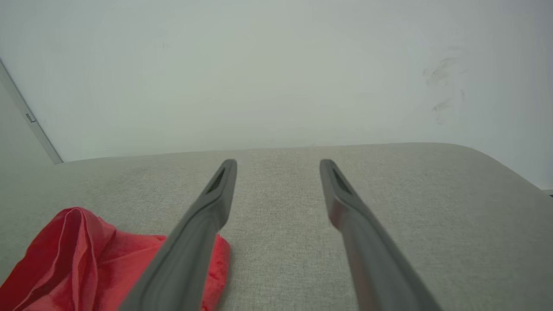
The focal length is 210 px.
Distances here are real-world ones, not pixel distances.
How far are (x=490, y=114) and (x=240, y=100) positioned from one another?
0.703 meters

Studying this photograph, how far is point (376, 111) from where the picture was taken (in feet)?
1.956

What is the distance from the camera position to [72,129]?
800 millimetres

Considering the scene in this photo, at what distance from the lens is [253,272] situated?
21.4 centimetres

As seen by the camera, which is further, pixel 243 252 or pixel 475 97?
pixel 475 97

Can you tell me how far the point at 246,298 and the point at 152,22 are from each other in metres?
0.703

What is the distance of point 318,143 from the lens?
662 mm

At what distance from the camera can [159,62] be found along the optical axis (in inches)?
24.57

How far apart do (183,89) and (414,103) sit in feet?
2.206

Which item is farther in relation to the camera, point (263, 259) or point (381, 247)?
point (263, 259)

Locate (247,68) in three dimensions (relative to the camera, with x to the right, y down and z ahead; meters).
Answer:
(-0.076, -0.239, 0.594)

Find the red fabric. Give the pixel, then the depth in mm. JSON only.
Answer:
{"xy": [86, 254], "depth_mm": 182}

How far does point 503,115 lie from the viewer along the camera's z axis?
55.1 centimetres

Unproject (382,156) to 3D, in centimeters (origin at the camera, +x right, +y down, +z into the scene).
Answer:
(20.3, 0.7, 39.8)

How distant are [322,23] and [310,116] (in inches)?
9.42

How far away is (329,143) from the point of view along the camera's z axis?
2.148 feet

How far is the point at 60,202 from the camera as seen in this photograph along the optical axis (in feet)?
1.204

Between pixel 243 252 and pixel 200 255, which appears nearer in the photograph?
pixel 200 255
